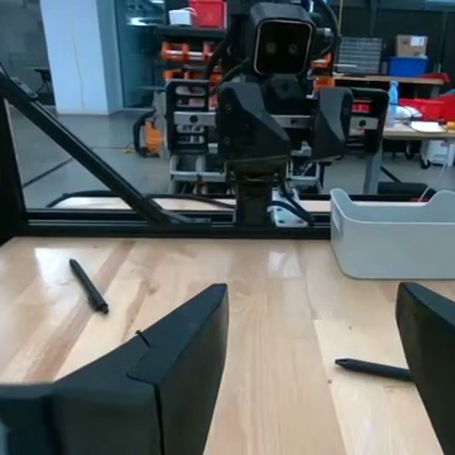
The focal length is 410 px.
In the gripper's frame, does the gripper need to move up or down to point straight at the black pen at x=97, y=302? down
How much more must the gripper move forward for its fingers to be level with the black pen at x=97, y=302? 11.4 in
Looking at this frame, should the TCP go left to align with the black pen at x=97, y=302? yes
